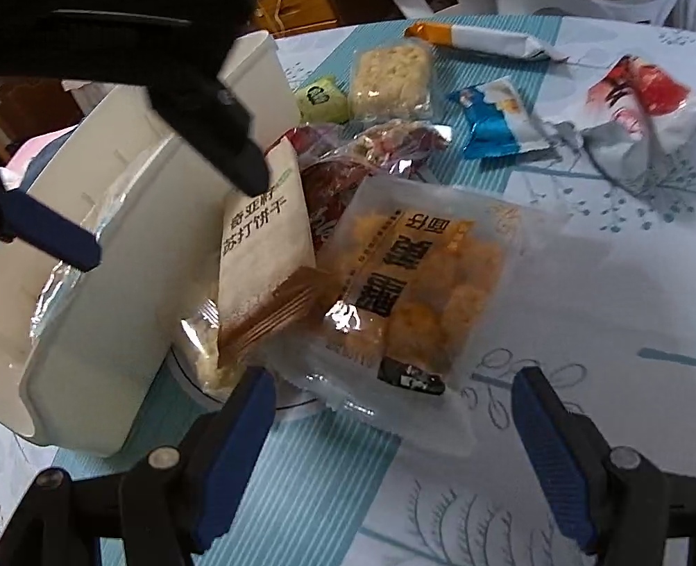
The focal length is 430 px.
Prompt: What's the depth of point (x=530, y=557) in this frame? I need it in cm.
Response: Around 13.2 cm.

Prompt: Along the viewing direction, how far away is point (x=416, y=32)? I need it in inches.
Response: I'd estimate 12.2 in.

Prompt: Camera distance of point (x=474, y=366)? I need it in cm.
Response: The depth is 18.5 cm.

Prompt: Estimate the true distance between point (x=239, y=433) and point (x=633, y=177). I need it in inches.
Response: That's roughly 8.3 in.

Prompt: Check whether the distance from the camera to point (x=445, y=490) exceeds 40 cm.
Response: No.

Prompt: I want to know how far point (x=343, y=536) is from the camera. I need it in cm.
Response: Point (x=343, y=536) sits about 16.5 cm away.

